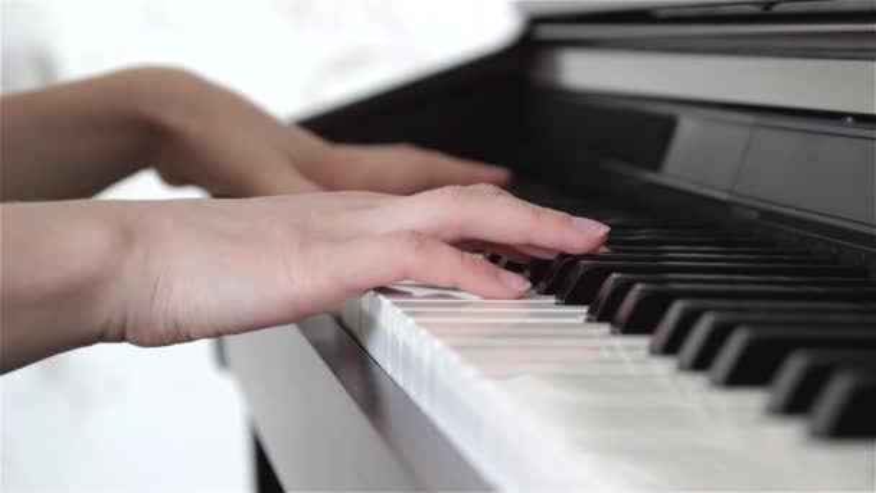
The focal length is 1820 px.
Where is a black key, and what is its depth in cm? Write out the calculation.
Pixel: (600, 270)
Opposite edges: (568, 278), (862, 270)
Apparent span = sqrt((862 - 568)^2 + (278 - 270)^2) = 294 px
Real span ≈ 8.5 cm
Distance from the camera = focal length * real span / apparent span = 1820 * 8.5 / 294 = 52.6 cm
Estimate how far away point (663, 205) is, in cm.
68.5
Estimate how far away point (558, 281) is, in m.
0.54
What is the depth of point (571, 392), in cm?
42.7
